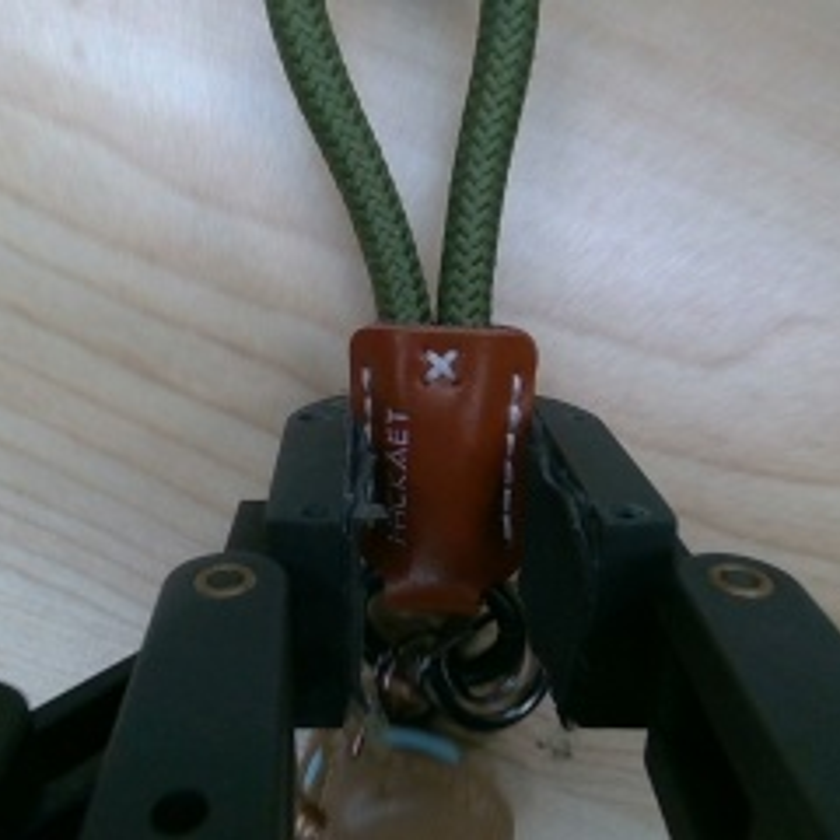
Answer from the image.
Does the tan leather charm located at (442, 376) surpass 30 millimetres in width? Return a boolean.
false
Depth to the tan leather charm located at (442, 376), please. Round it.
around 8 centimetres
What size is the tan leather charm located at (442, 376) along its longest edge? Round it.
around 3 centimetres
